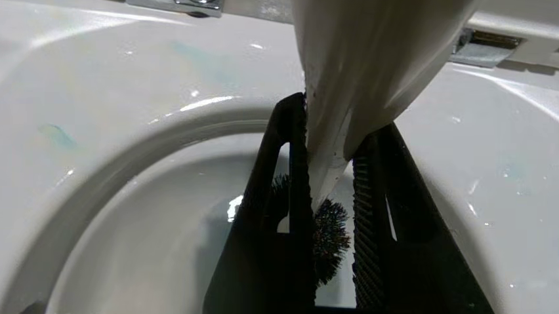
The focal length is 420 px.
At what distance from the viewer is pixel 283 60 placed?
0.250 metres

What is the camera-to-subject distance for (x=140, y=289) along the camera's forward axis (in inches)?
13.45

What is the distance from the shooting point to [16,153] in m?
0.229

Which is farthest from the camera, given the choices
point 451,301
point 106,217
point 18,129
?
point 106,217

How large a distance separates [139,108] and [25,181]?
0.230 feet

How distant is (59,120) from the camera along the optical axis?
0.765 feet

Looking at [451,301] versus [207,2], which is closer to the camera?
[451,301]

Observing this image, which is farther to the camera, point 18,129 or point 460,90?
point 460,90

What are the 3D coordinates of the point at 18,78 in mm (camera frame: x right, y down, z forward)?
(-145, -44, 234)

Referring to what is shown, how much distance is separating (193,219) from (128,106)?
145mm

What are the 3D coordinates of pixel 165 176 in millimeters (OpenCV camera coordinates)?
(-81, 13, 303)

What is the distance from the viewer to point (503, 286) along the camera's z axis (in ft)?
0.794

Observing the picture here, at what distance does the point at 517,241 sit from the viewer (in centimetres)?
24.5

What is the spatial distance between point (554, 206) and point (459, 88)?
0.089 m

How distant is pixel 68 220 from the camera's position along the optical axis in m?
0.247

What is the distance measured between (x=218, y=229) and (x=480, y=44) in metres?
0.258

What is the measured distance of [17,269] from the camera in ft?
0.736

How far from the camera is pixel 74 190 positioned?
0.234m

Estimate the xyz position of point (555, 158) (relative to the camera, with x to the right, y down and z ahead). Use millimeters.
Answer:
(167, 1, 254)

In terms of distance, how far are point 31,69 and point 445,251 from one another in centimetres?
23.9

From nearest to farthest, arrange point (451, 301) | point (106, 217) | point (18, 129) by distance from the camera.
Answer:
point (451, 301), point (18, 129), point (106, 217)

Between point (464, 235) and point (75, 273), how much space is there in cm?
25.2

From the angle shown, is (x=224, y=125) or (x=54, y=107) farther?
(x=224, y=125)
